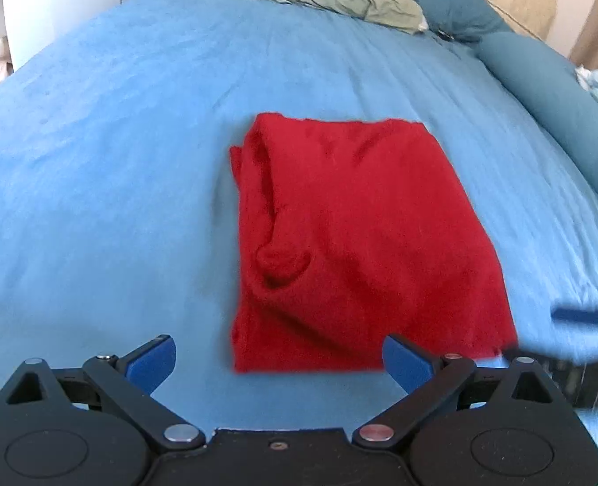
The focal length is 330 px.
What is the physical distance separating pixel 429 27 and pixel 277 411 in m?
1.411

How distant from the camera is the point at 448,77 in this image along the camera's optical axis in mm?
648

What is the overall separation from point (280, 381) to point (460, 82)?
2.585ft

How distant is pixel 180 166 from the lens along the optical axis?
0.261 meters

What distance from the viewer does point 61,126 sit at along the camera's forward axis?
26.2cm

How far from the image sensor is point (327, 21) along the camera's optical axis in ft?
2.386

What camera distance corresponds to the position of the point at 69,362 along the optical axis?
0.144 meters

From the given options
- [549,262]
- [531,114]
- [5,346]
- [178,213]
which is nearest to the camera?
[5,346]

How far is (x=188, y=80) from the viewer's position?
1.191 ft

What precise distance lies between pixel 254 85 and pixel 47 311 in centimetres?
35.0

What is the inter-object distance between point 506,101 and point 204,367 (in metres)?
0.915

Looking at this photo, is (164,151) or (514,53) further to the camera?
(514,53)

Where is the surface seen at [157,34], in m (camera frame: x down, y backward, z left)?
(-0.376, -0.454, 0.243)

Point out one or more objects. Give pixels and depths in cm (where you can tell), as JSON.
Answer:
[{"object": "red garment", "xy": [353, 243]}, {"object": "blue bedspread", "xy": [83, 154], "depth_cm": 24.6}]

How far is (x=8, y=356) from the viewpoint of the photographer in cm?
13.1

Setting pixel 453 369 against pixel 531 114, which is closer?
pixel 453 369

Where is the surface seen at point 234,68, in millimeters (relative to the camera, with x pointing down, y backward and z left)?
(-248, -409, 87)

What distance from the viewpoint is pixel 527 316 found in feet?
0.816
